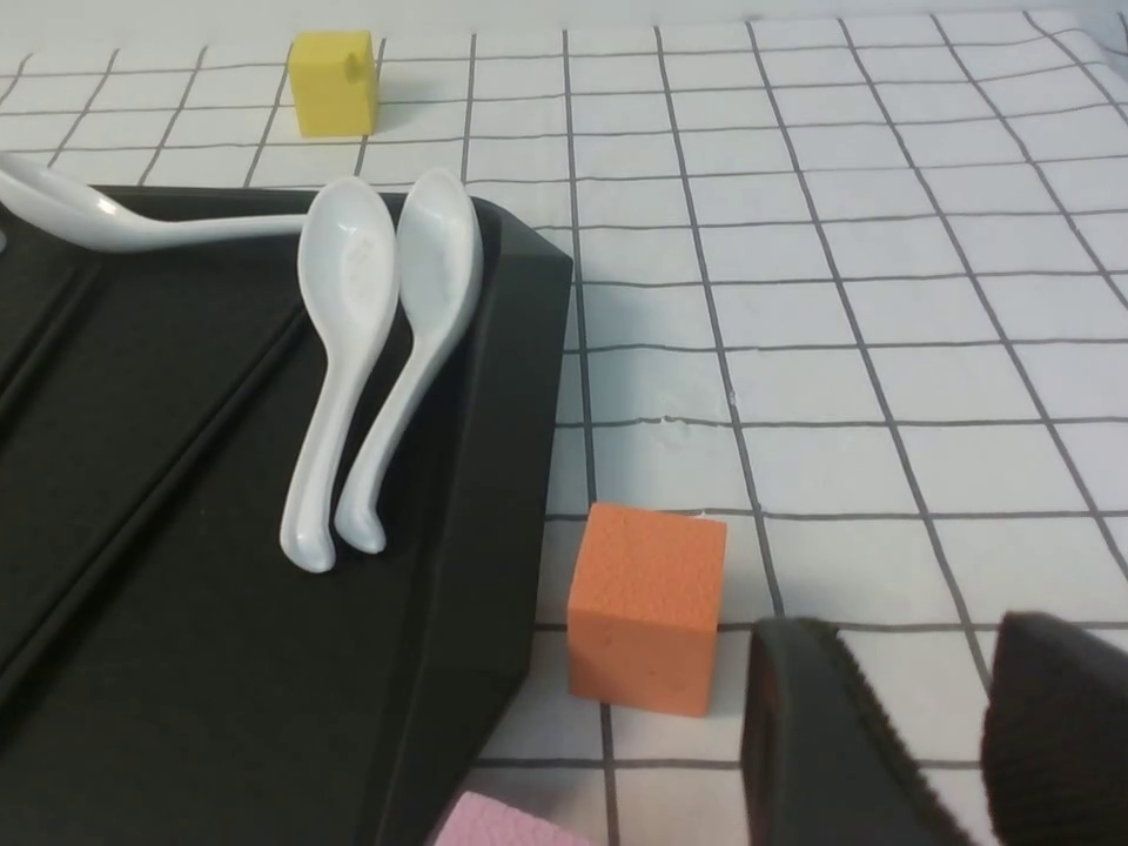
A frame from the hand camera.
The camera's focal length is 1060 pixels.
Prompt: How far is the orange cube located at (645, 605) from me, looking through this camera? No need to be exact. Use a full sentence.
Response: The orange cube located at (645, 605) lies at roughly 27 cm from the camera.

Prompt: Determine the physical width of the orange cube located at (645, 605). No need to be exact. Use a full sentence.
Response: A grasp on the orange cube located at (645, 605) requires a jaw opening of about 4 cm.

